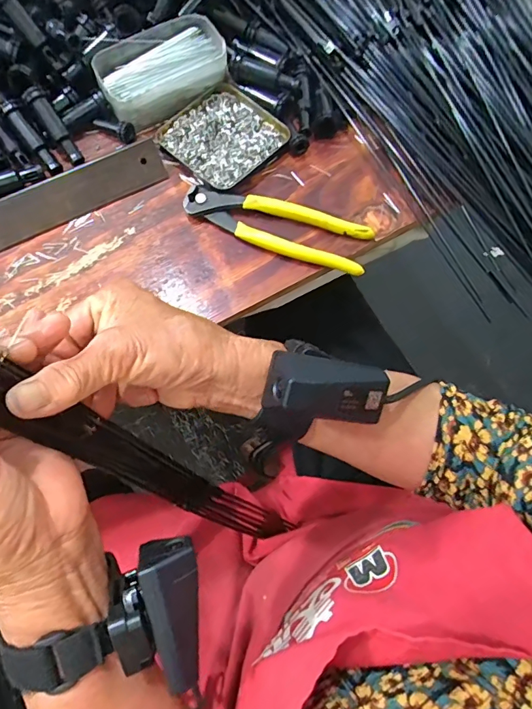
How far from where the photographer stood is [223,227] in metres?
0.388

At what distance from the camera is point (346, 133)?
0.423m

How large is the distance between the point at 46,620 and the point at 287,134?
0.413 meters

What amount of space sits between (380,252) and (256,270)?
0.148 metres

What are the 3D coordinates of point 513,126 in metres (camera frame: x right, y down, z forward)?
(0.217, -0.200, 0.382)

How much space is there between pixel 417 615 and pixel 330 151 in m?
0.386

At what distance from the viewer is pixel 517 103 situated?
1.283 feet

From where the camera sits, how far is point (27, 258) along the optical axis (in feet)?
1.239

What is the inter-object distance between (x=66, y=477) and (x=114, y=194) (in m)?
0.268

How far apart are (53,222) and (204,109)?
0.179m

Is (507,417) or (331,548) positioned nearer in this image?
(507,417)

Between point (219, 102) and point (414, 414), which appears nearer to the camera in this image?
point (414, 414)

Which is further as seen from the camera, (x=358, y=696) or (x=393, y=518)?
(x=393, y=518)

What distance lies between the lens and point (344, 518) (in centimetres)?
44.0

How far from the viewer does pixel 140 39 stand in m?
0.407

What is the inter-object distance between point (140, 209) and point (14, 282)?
0.126 metres

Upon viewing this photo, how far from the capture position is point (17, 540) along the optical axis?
0.203 metres

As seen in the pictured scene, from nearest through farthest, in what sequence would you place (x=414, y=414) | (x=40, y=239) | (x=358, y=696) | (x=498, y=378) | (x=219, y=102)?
(x=358, y=696) < (x=414, y=414) < (x=40, y=239) < (x=219, y=102) < (x=498, y=378)

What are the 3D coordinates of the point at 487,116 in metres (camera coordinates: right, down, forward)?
(0.197, -0.212, 0.389)

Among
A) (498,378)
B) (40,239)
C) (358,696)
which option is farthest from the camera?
(498,378)

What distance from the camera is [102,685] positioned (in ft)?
0.720

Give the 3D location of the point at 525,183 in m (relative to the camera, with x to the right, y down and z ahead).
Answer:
(0.223, -0.147, 0.377)

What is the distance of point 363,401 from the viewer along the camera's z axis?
0.802 feet
